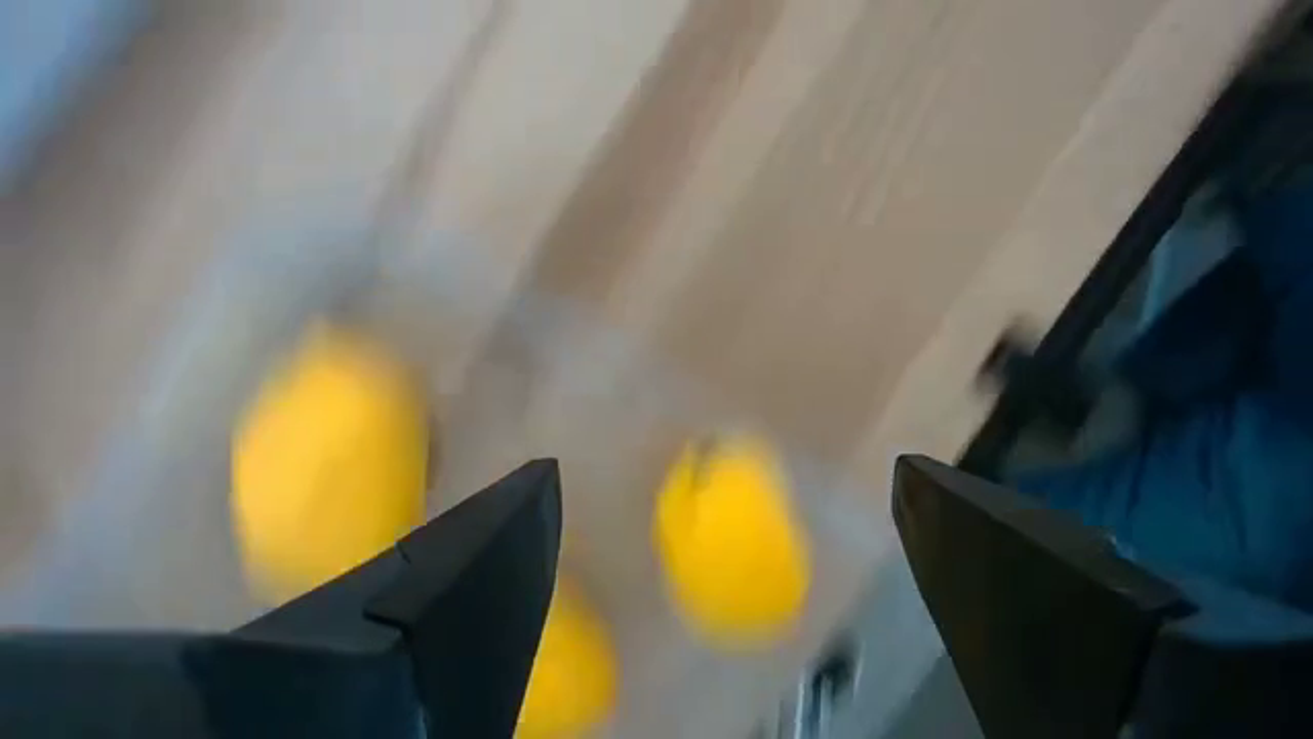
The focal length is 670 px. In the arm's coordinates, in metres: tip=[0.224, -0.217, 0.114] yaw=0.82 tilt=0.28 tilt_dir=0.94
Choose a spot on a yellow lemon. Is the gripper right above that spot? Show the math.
Yellow lemon: at (331, 438)
Spot straight below the gripper: (596, 326)
Offset right in the image ≈ -0.074 m
Offset up in the image ≈ -0.010 m
Image right, in the arm's axes = (cos(yaw), sin(yaw)) = (cos(0.82), sin(0.82)) = (0.682, 0.731)
Image up, in the arm's axes = (-sin(yaw), cos(yaw)) = (-0.731, 0.682)
Move = offset right · image right + offset up · image up = -0.074 · (0.682, 0.731) + (-0.010) · (-0.731, 0.682) = (-0.043, -0.061) m
Target = tip + move = (0.224, -0.217) + (-0.043, -0.061) = (0.181, -0.278) m
Length of the move = √((-0.043)² + (-0.061)²) = 0.075 m
Lined up (within 0.02 m)? 0.075 ≥ 0.02, so no
